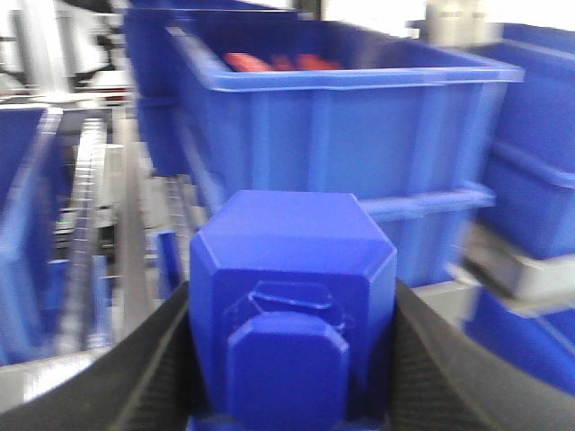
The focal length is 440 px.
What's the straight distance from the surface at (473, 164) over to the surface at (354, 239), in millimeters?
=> 518 mm.
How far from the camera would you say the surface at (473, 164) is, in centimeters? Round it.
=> 56 cm.
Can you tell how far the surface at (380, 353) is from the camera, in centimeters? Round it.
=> 10 cm.
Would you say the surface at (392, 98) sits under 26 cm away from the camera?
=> Nope.
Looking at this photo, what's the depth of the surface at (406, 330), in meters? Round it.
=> 0.09 m.
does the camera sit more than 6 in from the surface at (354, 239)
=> Nope.
